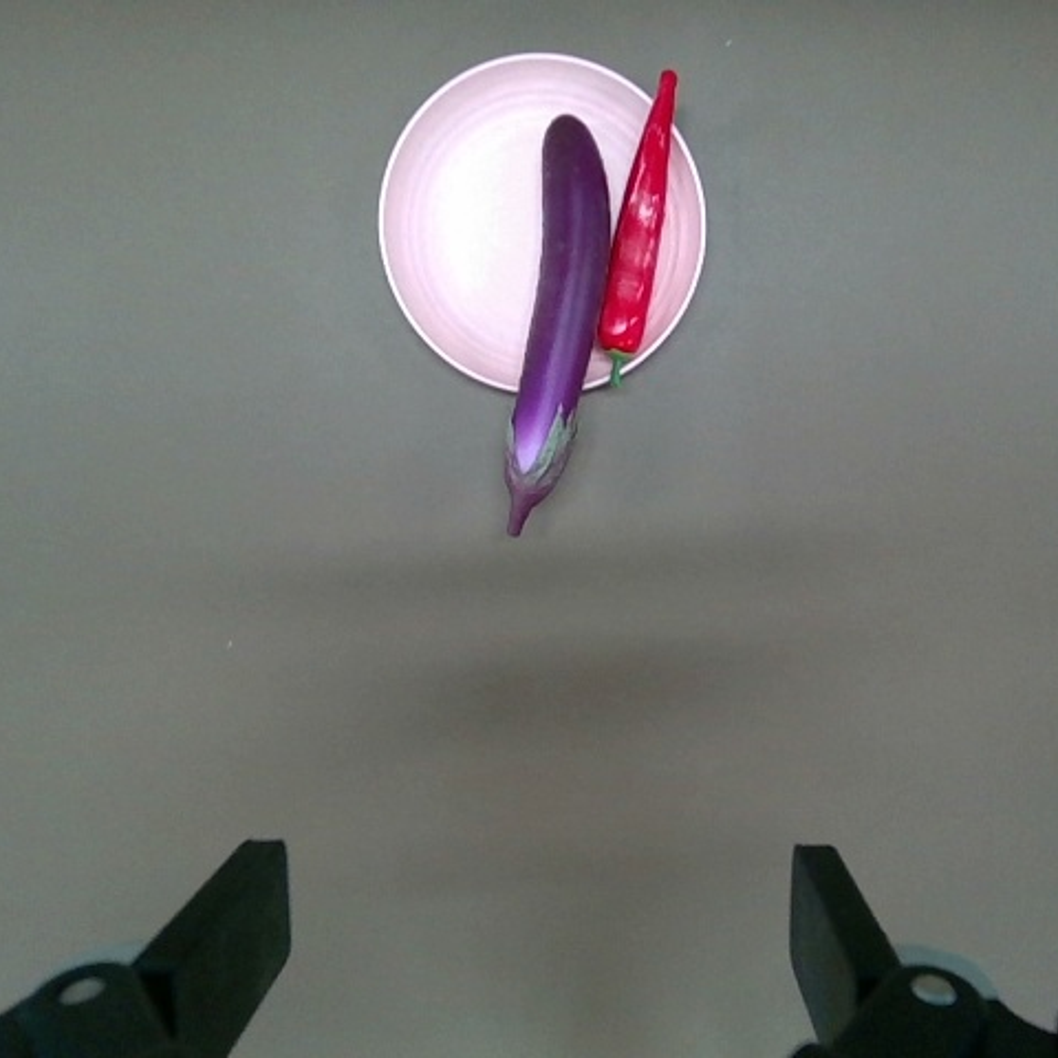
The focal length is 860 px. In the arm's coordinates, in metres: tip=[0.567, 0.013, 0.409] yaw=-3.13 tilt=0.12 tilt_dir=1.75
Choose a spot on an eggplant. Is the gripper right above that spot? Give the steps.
Eggplant: at (574, 170)
Where the gripper would land: (569, 505)
Error right in the image ~ 0.007 m
Error up in the image ~ 0.201 m
Image right, in the arm's axes = (cos(yaw), sin(yaw)) = (cos(-3.13), sin(-3.13)) = (-1.000, -0.012)
Image up, in the arm's axes = (-sin(yaw), cos(yaw)) = (0.012, -1.000)
Move = error right * image right + error up * image up = 0.007 * (-1.000, -0.012) + 0.201 * (0.012, -1.000) = (-0.005, -0.201) m
Goal = tip + move = (0.567, 0.013) + (-0.005, -0.201) = (0.562, -0.188) m
Length of the move = sqrt((-0.005)**2 + (-0.201)**2) = 0.201 m
Lined up (within 0.02 m)? 0.201 >= 0.02, so no
